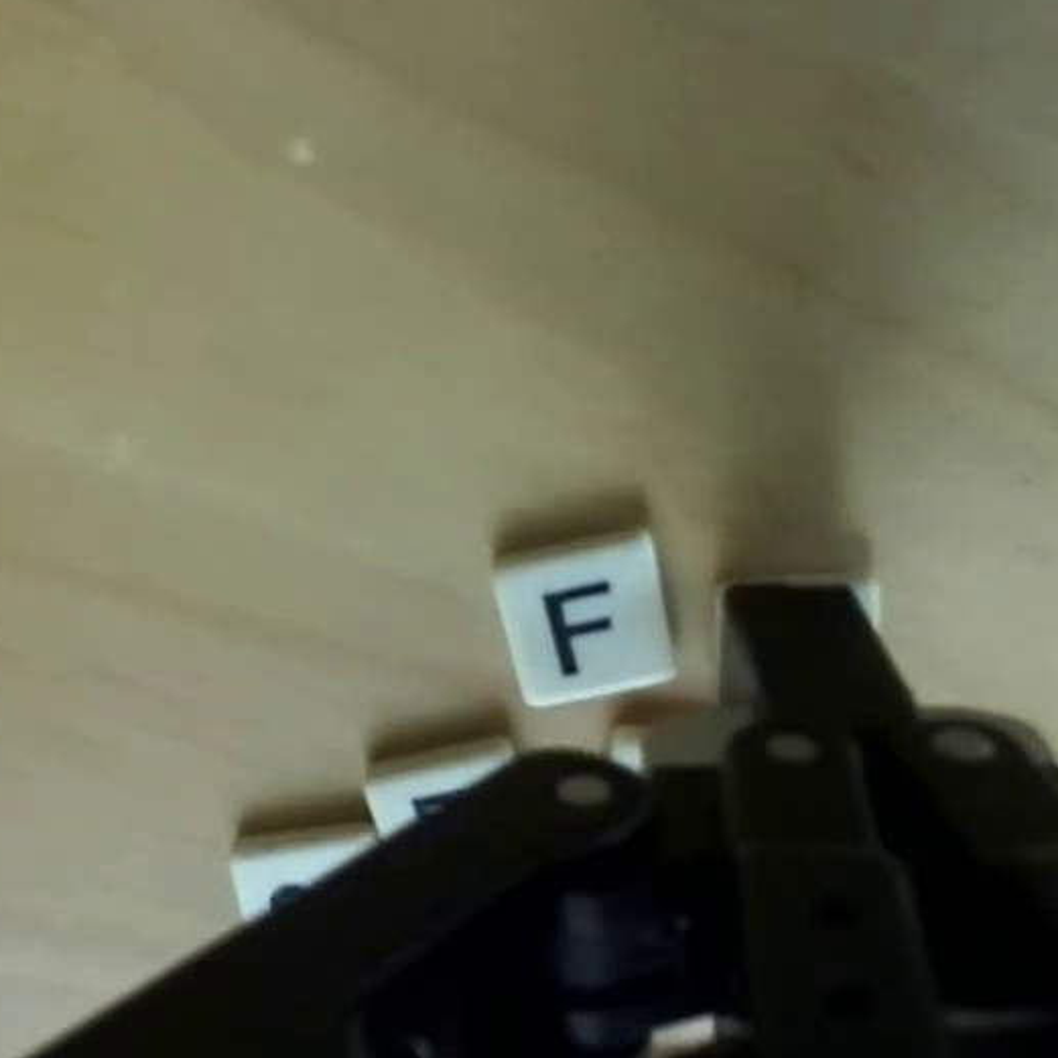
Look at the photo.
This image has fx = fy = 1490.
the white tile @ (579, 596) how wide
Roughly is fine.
That'd be about 19mm.

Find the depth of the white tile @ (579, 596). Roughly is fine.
It's 171mm away.

